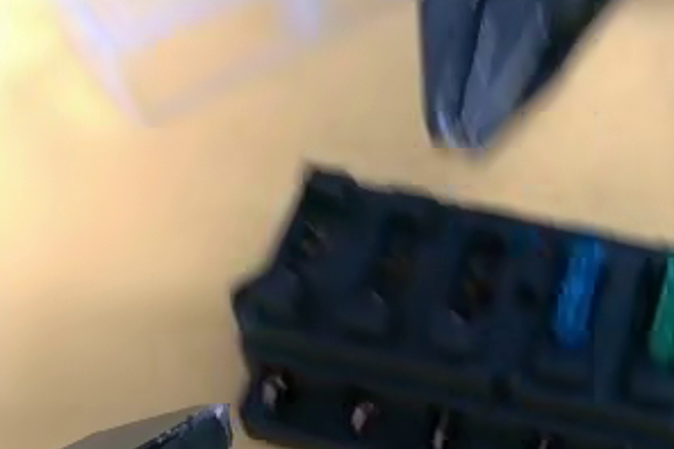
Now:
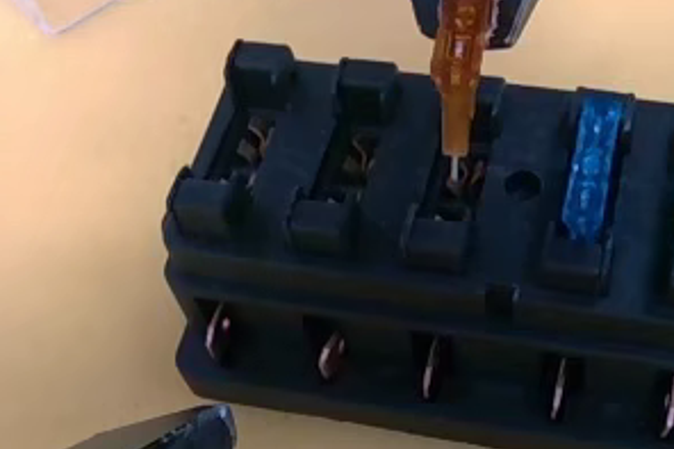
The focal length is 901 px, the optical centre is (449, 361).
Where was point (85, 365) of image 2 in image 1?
[160, 405]
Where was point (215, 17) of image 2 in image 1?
[281, 122]
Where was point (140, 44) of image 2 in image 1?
[217, 139]
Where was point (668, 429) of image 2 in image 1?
out of view
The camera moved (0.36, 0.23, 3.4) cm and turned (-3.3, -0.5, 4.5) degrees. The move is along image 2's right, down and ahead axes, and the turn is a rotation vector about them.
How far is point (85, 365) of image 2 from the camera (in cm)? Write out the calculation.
In image 1: (160, 405)
Lens distortion: small
With the camera's turn undone = (160, 405) rotated by (3.3, 0.5, -4.5) degrees = (171, 375)
Parallax in x = 171 - 85 = 86 px
Pixels from centre = 171 - 449 = -278 px
Depth = (focal length * move right - pixels from centre * move ahead) / parallax = (901 * 0.36 - (-278) * 3.4) / 86 = (324.36 - (-945.2)) / 86 = 1269.56 / 86 = 14.8 cm
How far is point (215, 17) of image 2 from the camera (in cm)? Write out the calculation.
In image 1: (281, 122)
Lens distortion: small
With the camera's turn undone = (281, 122) rotated by (3.3, 0.5, -4.5) degrees = (266, 80)
Parallax in y = 80 - 17 = 63 px
Pixels from centre = 80 - 361 = -281 px
Depth = (focal length * move down - pixels from centre * move ahead) / parallax = (901 * 0.23 - (-281) * 3.4) / 63 = (207.23 - (-955.4)) / 63 = 1162.63 / 63 = 18.5 cm
